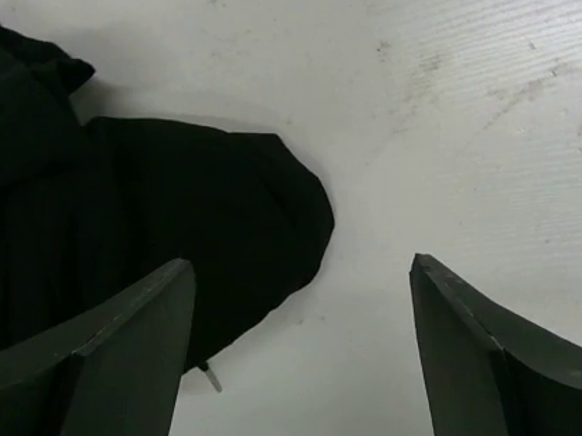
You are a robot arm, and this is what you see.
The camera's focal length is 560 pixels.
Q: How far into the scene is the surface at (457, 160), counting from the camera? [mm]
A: 309 mm
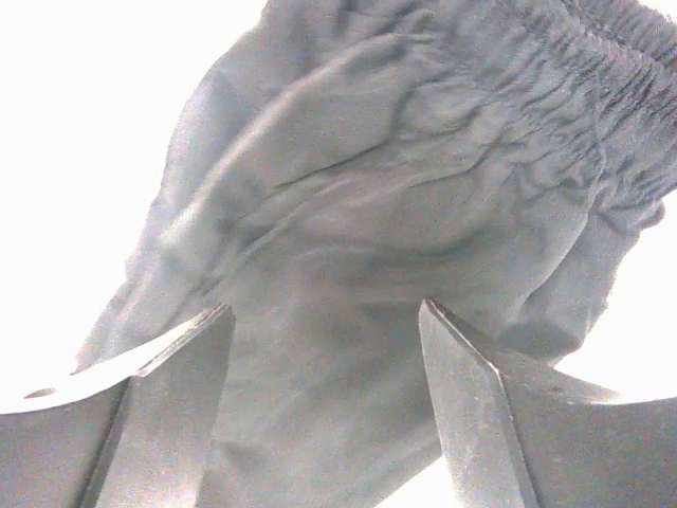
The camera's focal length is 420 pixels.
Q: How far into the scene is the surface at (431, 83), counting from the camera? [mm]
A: 147 mm
